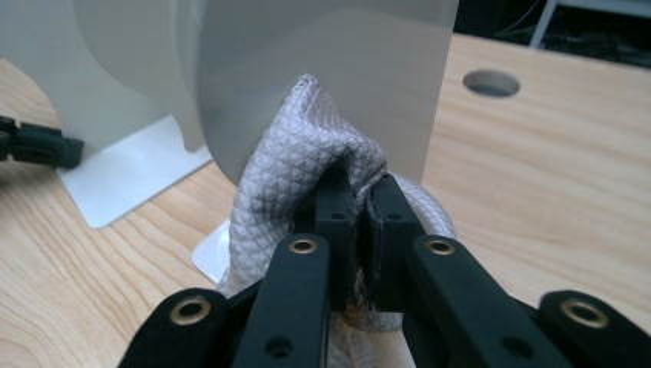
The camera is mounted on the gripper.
**Let me know the depth of the spot at pixel 92,226. Answer in mm. Digits only.**
226

**between the spot at pixel 502,118 and the spot at pixel 158,230 which is further from camera**
spot at pixel 502,118

**Compute the norm of the vector from the spot at pixel 621,238 to the spot at pixel 92,226. Answer in mm. Digits only.**
332

**From where the camera stands, is the spot at pixel 621,238 or the spot at pixel 555,152 closer?**
spot at pixel 621,238

**What's the depth of the spot at pixel 177,166 in this frame in mm? Digits only.**
260

**Estimate how far from the lens the spot at pixel 326,178 is. Answer in mm. Digits only.**
96

